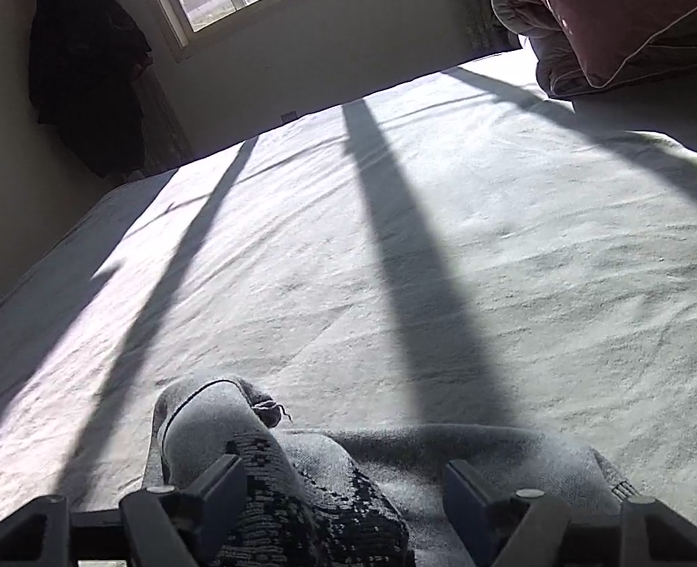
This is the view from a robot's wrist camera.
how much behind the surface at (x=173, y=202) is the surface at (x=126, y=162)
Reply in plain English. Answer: Roughly 1071mm farther from the camera.
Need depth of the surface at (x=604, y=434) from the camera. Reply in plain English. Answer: It's 234mm away.
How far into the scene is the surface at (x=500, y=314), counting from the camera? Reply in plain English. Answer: Roughly 356mm.
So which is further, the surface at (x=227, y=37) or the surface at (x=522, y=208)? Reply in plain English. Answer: It would be the surface at (x=227, y=37).
